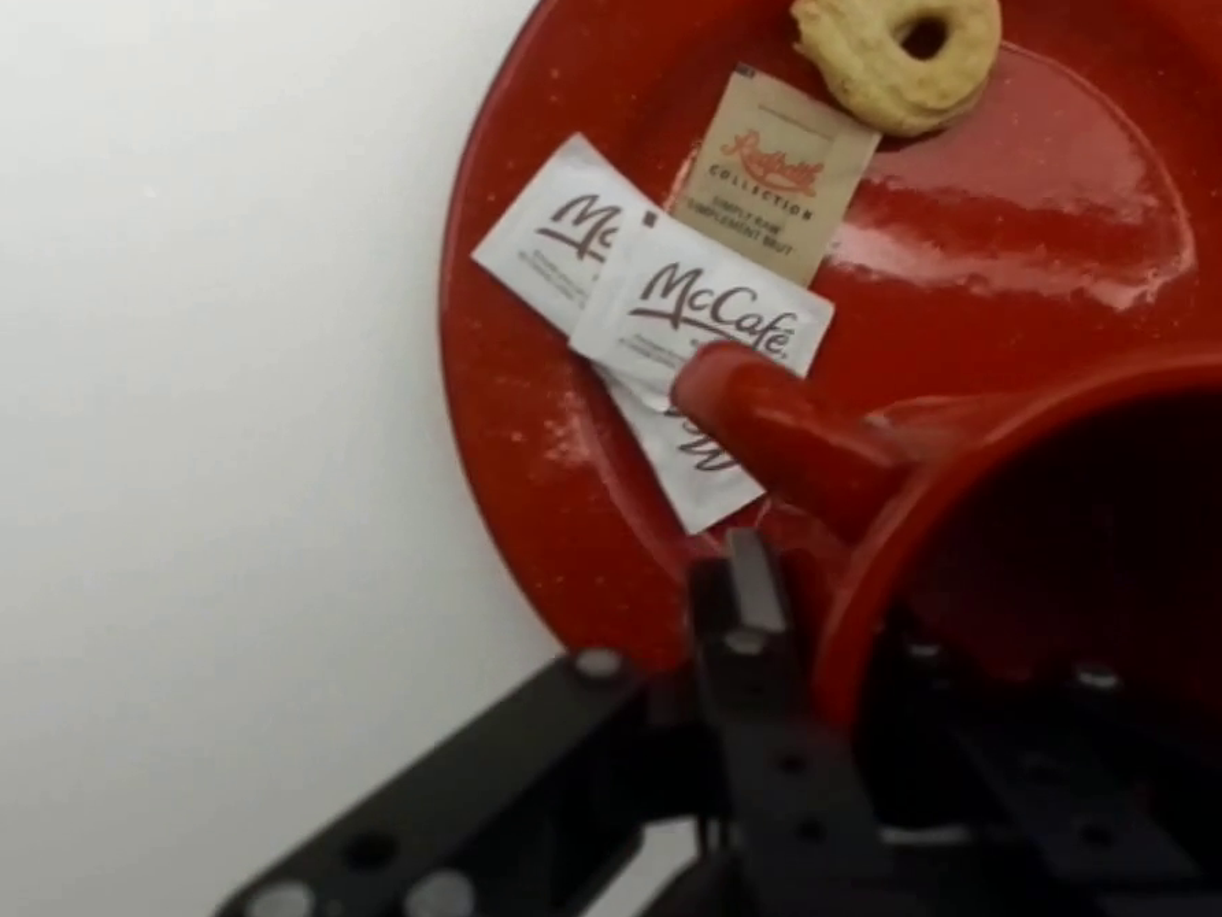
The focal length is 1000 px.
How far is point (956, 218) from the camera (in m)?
0.27
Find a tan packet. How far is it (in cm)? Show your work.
Pixel: (774, 180)
Endpoints: (735, 250), (812, 97)
Span in pixels = √((812 - 735)² + (250 - 97)²) = 171 px
Real span ≈ 4.4 cm
Depth = focal length · real span / span in pixels = 1000 · 4.4 / 171 = 25.7 cm
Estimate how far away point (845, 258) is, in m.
0.27
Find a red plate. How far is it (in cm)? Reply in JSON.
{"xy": [518, 465], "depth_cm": 26.1}
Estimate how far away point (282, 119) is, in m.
0.27
